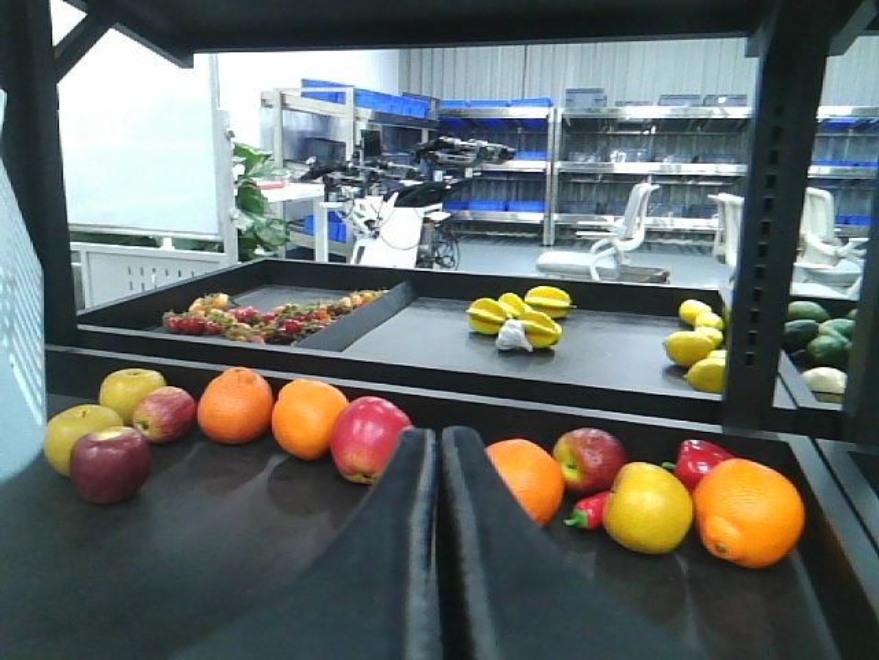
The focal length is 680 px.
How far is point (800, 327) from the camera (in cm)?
121.6
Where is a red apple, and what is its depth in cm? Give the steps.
Pixel: (368, 437)
Edges: (341, 473), (388, 400)
Size in the image = √((388 − 341)² + (473 − 400)²) = 87 px
Physical size ≈ 9.3 cm
Distance = focal length × physical size / size in the image = 680 × 9.3 / 87 = 72.7 cm
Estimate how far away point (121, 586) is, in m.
0.581
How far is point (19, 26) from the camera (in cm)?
97.9
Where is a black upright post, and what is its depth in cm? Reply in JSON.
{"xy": [769, 222], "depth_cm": 72.5}
